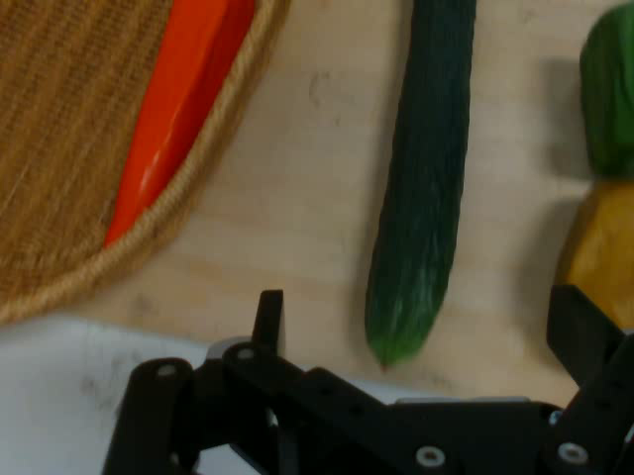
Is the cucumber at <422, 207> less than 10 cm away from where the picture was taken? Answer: No.
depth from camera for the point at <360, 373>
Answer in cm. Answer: It's 30.9 cm away.
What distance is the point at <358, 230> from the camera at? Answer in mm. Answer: Close to 331 mm.
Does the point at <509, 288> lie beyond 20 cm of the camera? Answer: Yes.
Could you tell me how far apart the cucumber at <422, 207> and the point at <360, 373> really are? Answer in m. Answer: Around 0.092 m, point to point.
